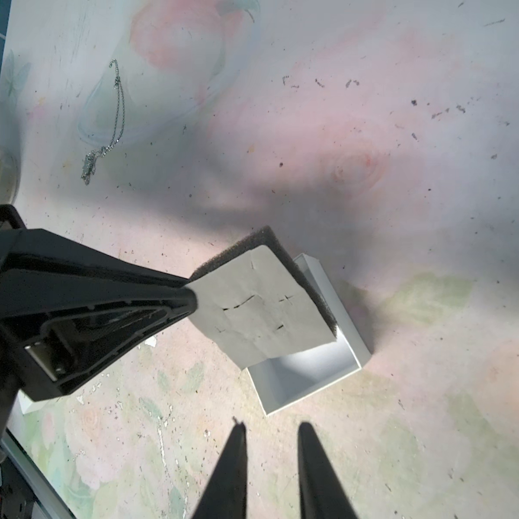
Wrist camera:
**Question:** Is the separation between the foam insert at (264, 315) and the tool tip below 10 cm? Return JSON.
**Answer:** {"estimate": true}

